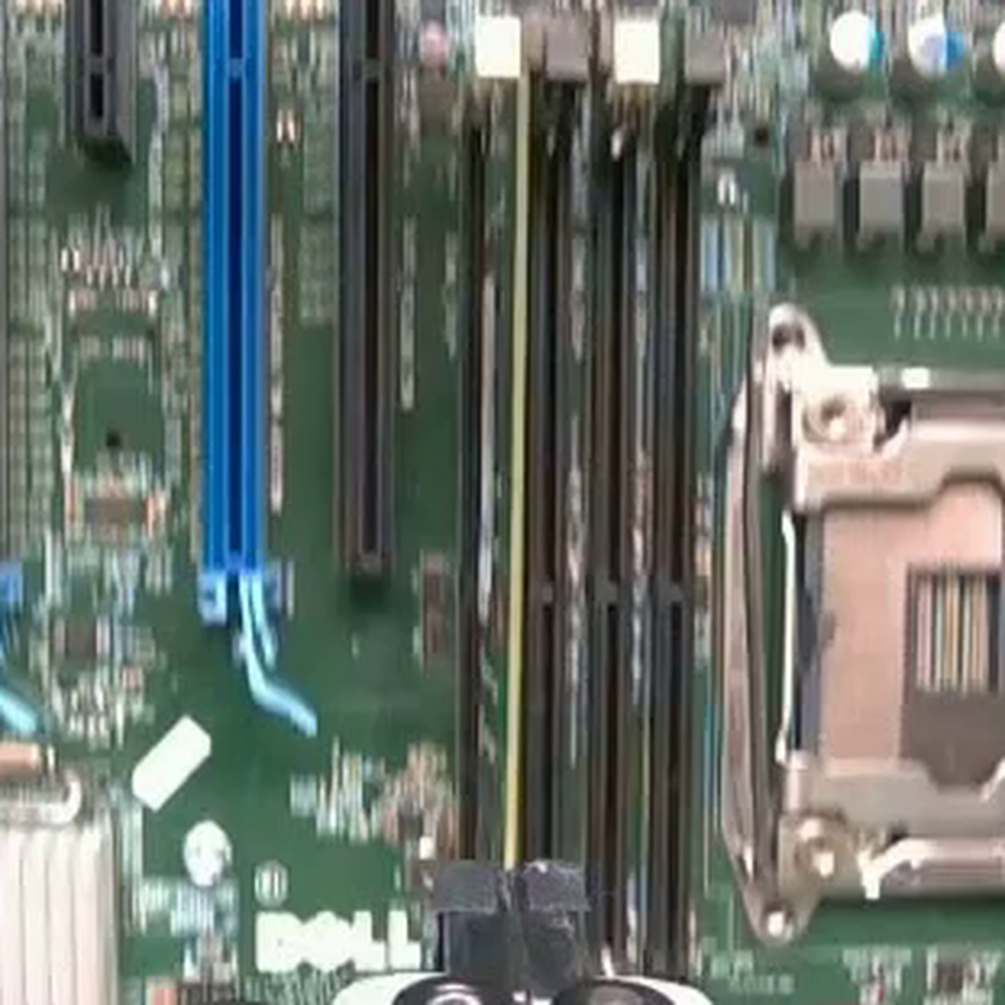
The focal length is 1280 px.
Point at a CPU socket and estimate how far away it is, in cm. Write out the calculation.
Pixel: (971, 560)
Endpoints: (953, 373), (953, 896)
Size in the image = 896 - 373 = 523 px
Real size ≈ 8.5 cm
Distance from the camera = focal length * real size / size in the image = 1280 * 8.5 / 523 = 20.8 cm
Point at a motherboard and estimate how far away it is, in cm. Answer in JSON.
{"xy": [502, 289], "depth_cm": 20.0}
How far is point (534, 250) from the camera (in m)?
0.200
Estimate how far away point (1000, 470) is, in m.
0.203
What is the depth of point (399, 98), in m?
0.199
